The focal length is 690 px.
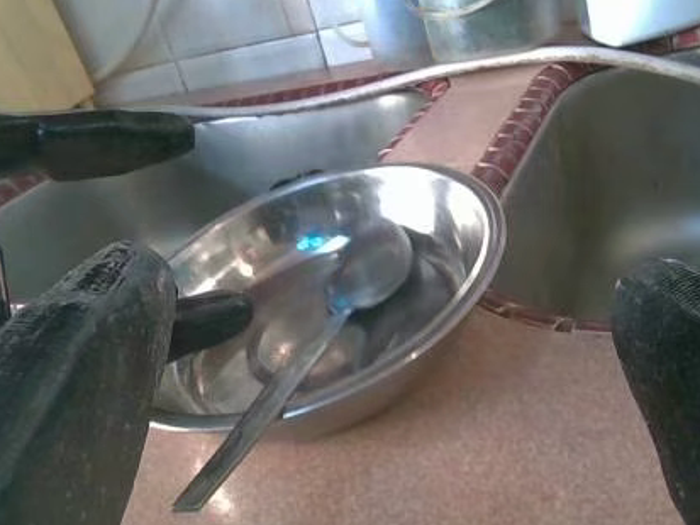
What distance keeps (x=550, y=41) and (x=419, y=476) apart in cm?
38.1

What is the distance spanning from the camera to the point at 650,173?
19.36 inches

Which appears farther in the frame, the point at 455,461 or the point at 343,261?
the point at 343,261

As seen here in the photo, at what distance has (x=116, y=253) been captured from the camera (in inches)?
3.75

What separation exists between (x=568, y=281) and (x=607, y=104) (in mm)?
129

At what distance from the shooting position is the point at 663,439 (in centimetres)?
8.8

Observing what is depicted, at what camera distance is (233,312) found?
0.721 ft

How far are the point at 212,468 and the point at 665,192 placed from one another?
424mm

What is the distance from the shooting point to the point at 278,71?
0.709 metres

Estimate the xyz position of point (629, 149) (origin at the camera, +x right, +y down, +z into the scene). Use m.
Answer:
(0.201, -0.081, 0.485)

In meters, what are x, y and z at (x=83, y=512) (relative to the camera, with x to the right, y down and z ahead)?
(-0.027, 0.025, 0.070)

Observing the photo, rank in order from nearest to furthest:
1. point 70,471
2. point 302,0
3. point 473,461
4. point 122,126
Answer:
1. point 70,471
2. point 473,461
3. point 122,126
4. point 302,0

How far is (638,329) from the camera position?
93 millimetres

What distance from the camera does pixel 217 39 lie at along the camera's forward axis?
0.721m

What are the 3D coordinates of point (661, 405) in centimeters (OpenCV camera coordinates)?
(4.0, 1.8, 8.8)

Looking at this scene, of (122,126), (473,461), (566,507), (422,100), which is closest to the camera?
(566,507)

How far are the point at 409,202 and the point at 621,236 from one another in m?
0.292

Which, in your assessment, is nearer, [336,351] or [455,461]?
[455,461]

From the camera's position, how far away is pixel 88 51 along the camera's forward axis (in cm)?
80.8

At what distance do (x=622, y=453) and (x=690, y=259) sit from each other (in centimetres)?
36.9

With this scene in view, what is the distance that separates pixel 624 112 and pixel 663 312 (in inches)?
16.93

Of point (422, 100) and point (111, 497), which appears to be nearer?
point (111, 497)

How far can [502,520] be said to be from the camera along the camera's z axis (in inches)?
6.60
